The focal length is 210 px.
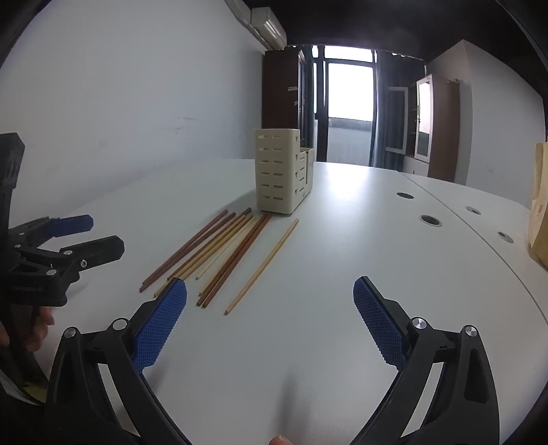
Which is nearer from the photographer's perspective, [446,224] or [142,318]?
[142,318]

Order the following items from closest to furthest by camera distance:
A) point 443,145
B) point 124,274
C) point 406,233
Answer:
1. point 124,274
2. point 406,233
3. point 443,145

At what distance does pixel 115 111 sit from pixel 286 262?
2.965ft

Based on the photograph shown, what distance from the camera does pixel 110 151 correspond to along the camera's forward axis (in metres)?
0.621

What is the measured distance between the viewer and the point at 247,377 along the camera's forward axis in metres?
0.120

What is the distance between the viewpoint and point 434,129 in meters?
1.492

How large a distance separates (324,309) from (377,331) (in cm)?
11.4

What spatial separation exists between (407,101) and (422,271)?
9.473 feet

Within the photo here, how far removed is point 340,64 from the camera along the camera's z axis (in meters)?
2.407

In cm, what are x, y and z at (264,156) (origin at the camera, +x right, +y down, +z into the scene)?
(-1.8, -11.7, 35.9)

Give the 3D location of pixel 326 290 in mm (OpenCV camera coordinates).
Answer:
(54, 71, 209)

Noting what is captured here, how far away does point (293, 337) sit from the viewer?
15.6 cm

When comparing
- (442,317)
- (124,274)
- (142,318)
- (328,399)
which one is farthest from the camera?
(124,274)

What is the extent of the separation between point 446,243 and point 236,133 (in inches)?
68.02

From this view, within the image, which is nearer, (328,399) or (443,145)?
(328,399)

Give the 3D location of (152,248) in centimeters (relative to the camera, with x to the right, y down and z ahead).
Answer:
(-18.4, 3.8, 27.4)

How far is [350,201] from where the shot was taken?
1.518 ft

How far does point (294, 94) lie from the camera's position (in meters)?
1.939

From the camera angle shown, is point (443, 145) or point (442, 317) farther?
point (443, 145)

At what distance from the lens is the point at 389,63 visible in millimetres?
2003

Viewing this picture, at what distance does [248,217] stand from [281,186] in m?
0.081

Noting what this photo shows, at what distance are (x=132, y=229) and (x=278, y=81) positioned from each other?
2.246 m

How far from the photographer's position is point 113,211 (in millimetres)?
411
